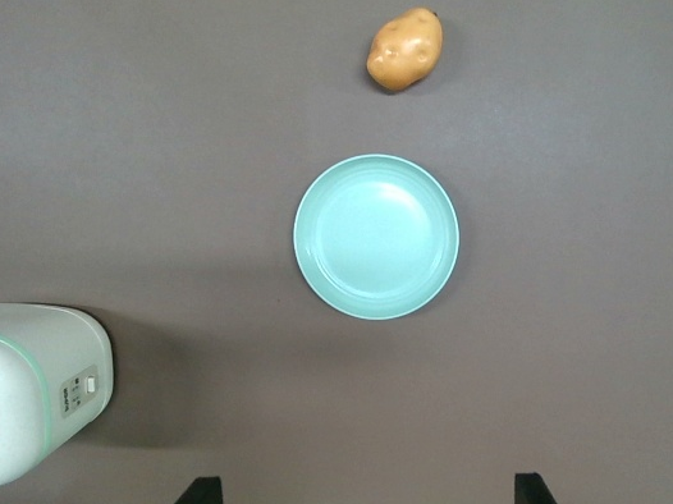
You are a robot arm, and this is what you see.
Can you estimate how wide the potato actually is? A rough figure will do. About 9 cm.
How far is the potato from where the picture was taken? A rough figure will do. About 52 cm.
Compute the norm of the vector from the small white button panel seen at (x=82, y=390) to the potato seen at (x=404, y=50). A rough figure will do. roughly 53 cm
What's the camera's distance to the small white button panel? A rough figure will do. Roughly 57 cm from the viewpoint.
